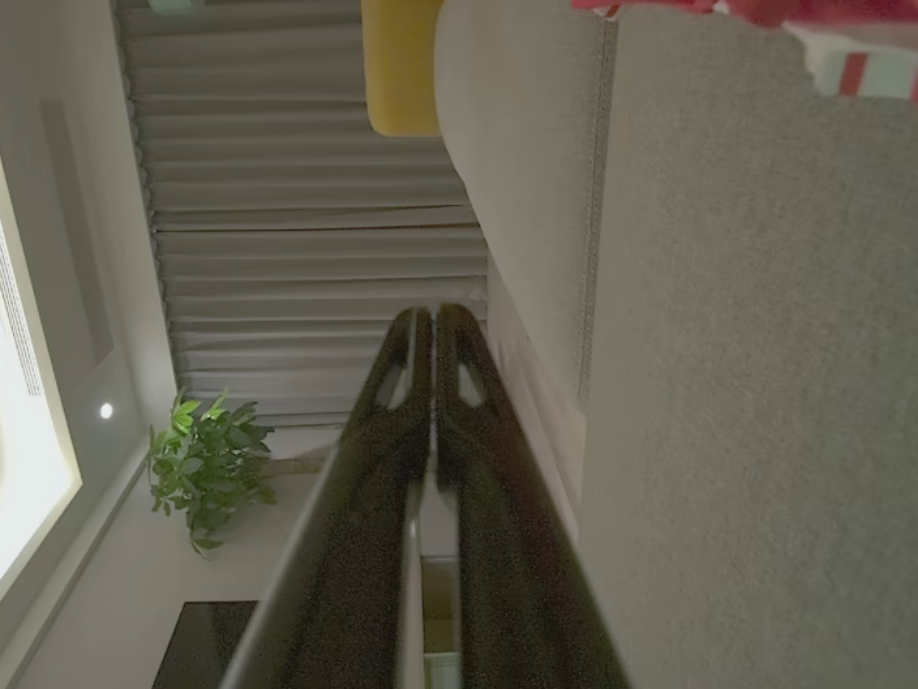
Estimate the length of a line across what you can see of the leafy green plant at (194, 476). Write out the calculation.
Real size ≈ 73.9 cm
Edge pixels: (155, 509), (258, 425)
Size in the image = √((258 - 155)² + (509 - 425)²) = 133 px
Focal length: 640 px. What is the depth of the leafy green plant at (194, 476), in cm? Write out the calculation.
Depth = focal length × real size / size in the image = 640 × 73.9 / 133 = 355.6 cm
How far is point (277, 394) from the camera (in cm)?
425.6
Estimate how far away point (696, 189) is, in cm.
25.0
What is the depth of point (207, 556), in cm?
326.1
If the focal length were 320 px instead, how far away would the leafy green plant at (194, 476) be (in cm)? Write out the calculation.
Depth = focal length × real size / size in the image = 320 × 73.9 / 133 = 177.8 cm
